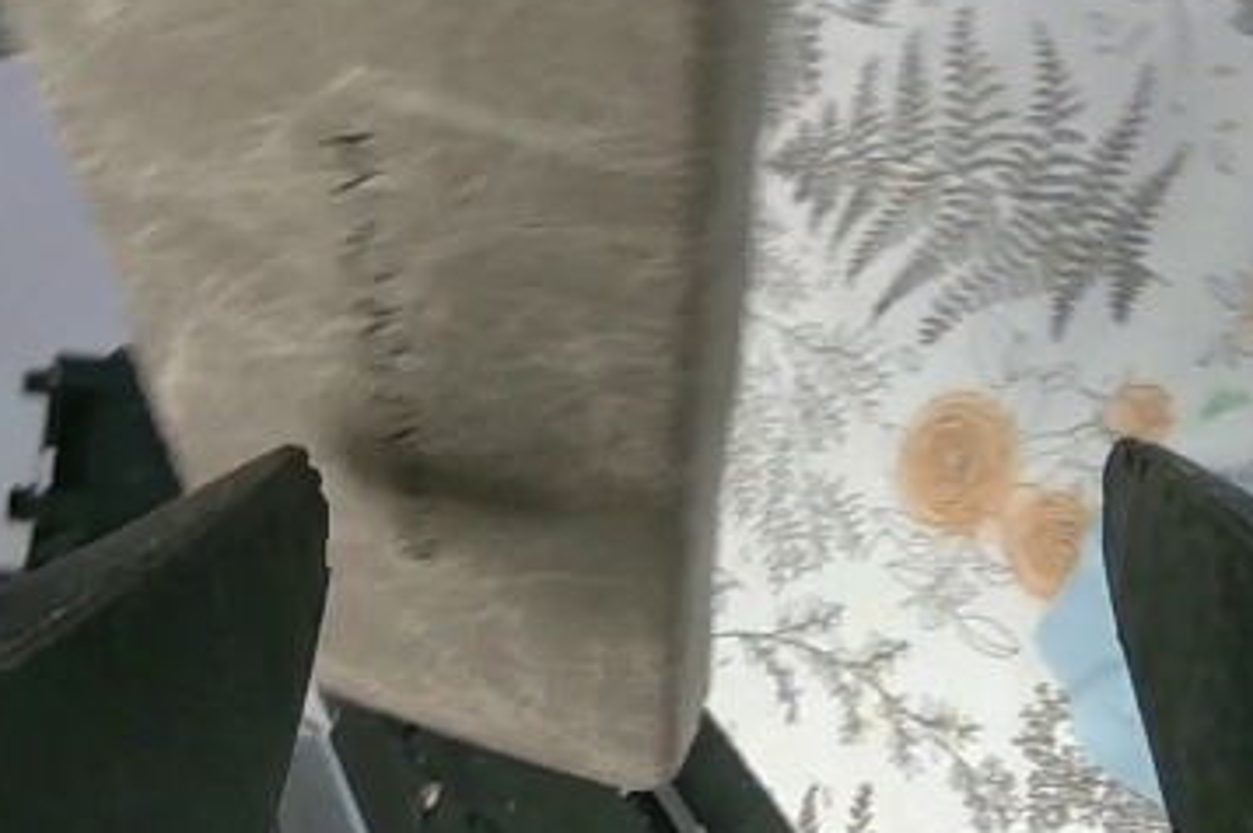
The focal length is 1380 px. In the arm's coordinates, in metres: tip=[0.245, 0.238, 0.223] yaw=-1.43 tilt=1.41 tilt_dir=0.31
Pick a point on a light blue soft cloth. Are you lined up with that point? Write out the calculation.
Light blue soft cloth: at (1072, 663)
Where the gripper would land if it went straight down: (708, 480)
Gap right in the picture ≈ -0.087 m (as if seen from straight overhead; perspective puts the point's pixel right of the landing spot)
Gap up in the picture ≈ 0.023 m (as if seen from straight overhead; perspective puts the point's pixel below the landing spot)
Picture right, in the arm's axes = (cos(yaw), sin(yaw)) = (cos(-1.43), sin(-1.43)) = (0.140, -0.990)
Picture up, in the arm's axes = (-sin(yaw), cos(yaw)) = (0.990, 0.140)
Move = gap right × picture right + gap up × picture up = -0.087 × (0.140, -0.990) + 0.023 × (0.990, 0.140) = (0.011, 0.089) m
Goal = tip + move = (0.245, 0.238) + (0.011, 0.089) = (0.256, 0.327) m
Distance to move = √(0.011² + 0.089²) = 0.090 m
Lined up (within 0.02 m)? 0.090 ≥ 0.02, so no
